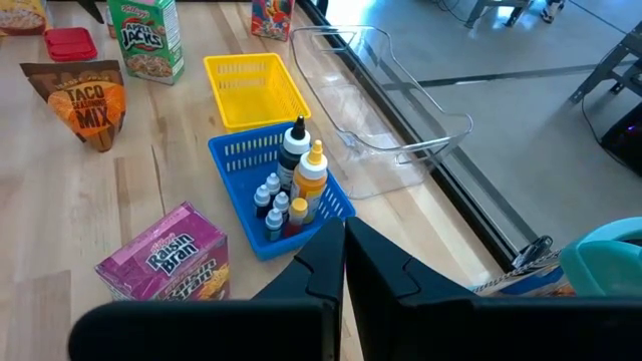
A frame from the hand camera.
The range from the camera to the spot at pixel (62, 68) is 314 mm.
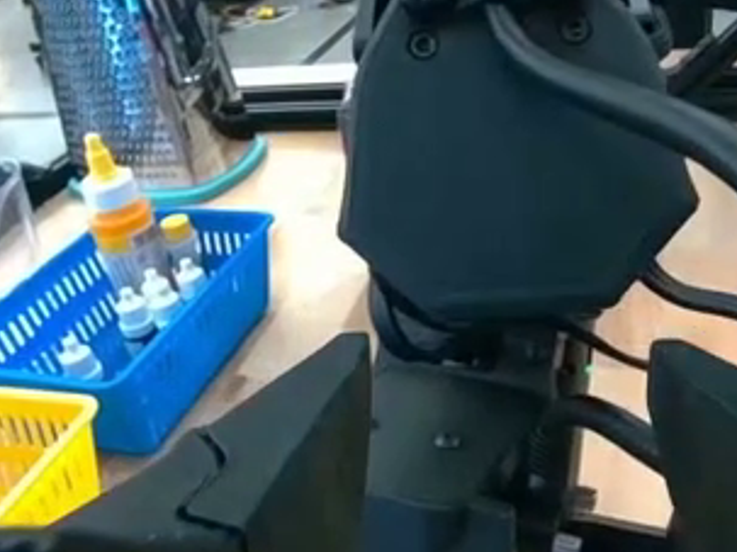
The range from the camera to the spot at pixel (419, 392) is 191 mm.
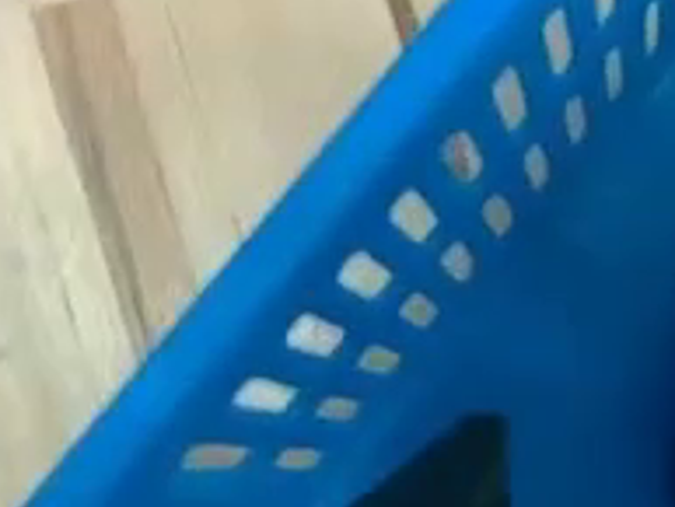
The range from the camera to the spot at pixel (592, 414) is 138 mm.
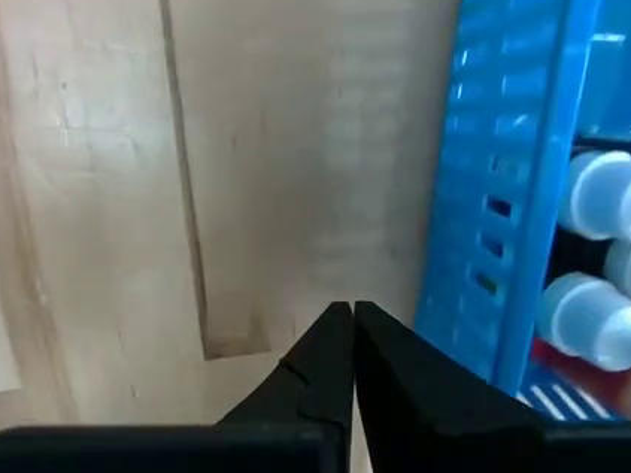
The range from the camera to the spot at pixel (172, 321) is 121 mm.
